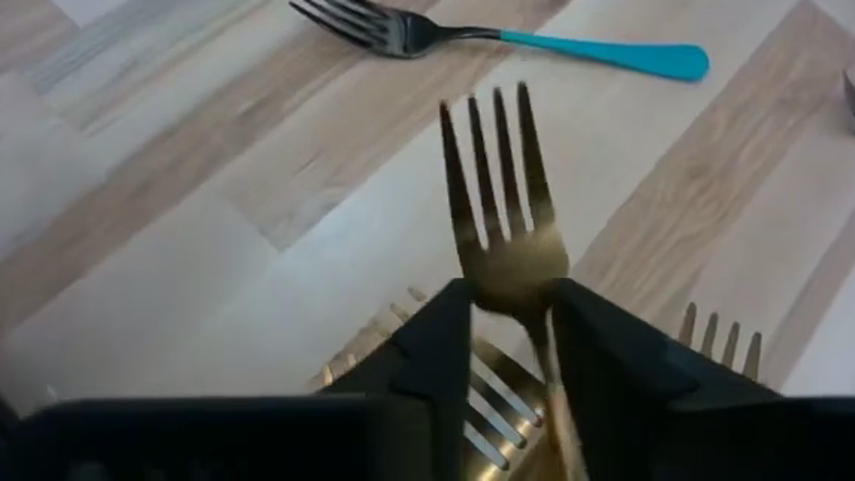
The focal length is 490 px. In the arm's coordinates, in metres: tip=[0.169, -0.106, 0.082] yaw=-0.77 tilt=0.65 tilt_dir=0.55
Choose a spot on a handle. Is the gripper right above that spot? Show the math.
Handle: pixel (677, 61)
Spot straight below the gripper: (452, 324)
Offset right in the image ≈ 0.118 m
Offset up in the image ≈ 0.134 m
Image right, in the arm's axes = (cos(yaw), sin(yaw)) = (cos(-0.77), sin(-0.77)) = (0.718, -0.696)
Image up, in the arm's axes = (-sin(yaw), cos(yaw)) = (0.696, 0.718)
Move = offset right · image right + offset up · image up = 0.118 · (0.718, -0.696) + 0.134 · (0.696, 0.718) = (0.178, 0.014) m
New position = tip + move = (0.169, -0.106) + (0.178, 0.014) = (0.347, -0.092) m
Length of the move = √(0.178² + 0.014²) = 0.179 m
Lined up (within 0.02 m)? 0.179 ≥ 0.02, so no
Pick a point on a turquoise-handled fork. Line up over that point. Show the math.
Turquoise-handled fork: pixel (392, 32)
Spot straight below the gripper: (452, 324)
Offset right in the image ≈ -0.029 m
Offset up in the image ≈ 0.133 m
Image right, in the arm's axes = (cos(yaw), sin(yaw)) = (cos(-0.77), sin(-0.77)) = (0.718, -0.696)
Image up, in the arm's axes = (-sin(yaw), cos(yaw)) = (0.696, 0.718)
Move = offset right · image right + offset up · image up = -0.029 · (0.718, -0.696) + 0.133 · (0.696, 0.718) = (0.072, 0.116) m
New position = tip + move = (0.169, -0.106) + (0.072, 0.116) = (0.241, 0.010) m
Length of the move = √(0.072² + 0.116²) = 0.137 m
Lined up before moving (within 0.02 m)? 0.137 ≥ 0.02, so no
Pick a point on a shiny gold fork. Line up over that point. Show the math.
Shiny gold fork: pixel (754, 353)
Spot straight below the gripper: (452, 324)
Offset right in the image ≈ 0.138 m
Offset up in the image ≈ -0.012 m
Image right, in the arm's axes = (cos(yaw), sin(yaw)) = (cos(-0.77), sin(-0.77)) = (0.718, -0.696)
Image up, in the arm's axes = (-sin(yaw), cos(yaw)) = (0.696, 0.718)
Move = offset right · image right + offset up · image up = 0.138 · (0.718, -0.696) + (-0.012) · (0.696, 0.718) = (0.091, -0.105) m
New position = tip + move = (0.169, -0.106) + (0.091, -0.105) = (0.260, -0.211) m
Length of the move = √(0.091² + (-0.105)²) = 0.139 m
Lined up before moving (within 0.02 m)? 0.139 ≥ 0.02, so no
